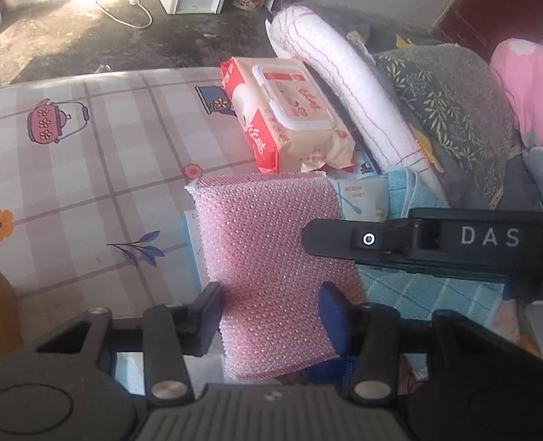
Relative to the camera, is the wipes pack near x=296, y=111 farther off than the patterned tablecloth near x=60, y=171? Yes.
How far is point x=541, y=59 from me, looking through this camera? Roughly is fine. 539 mm.
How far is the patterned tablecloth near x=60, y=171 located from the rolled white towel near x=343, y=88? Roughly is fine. 352 mm.
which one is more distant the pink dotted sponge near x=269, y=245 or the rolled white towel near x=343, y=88 The rolled white towel.
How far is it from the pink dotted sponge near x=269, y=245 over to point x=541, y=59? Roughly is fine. 805 mm.
